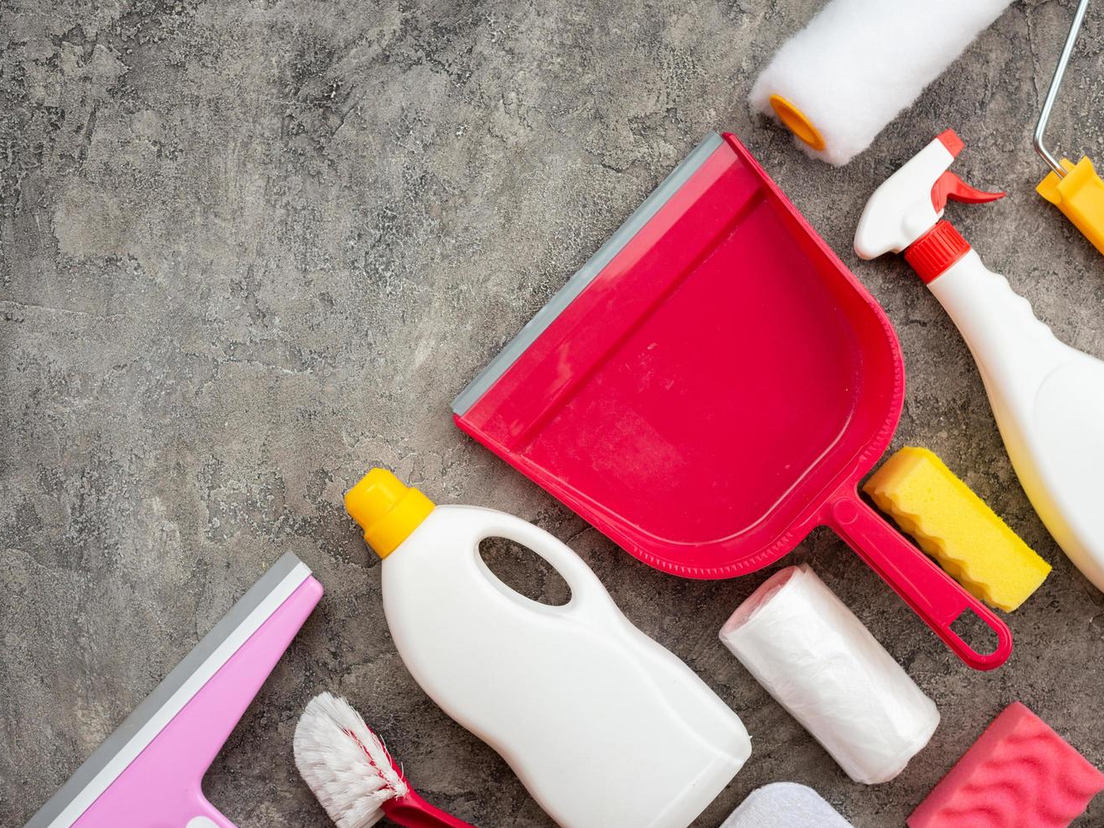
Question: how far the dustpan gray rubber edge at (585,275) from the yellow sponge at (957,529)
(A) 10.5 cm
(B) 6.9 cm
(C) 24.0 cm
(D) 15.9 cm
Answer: (C)

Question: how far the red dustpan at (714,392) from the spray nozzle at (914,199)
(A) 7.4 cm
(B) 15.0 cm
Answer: (B)

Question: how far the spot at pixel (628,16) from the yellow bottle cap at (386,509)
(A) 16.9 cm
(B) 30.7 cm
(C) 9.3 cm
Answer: (B)

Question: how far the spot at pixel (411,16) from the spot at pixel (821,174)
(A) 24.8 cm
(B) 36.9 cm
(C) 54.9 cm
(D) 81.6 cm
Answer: (A)

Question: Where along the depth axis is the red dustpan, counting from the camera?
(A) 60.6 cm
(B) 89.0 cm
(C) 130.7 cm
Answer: (A)

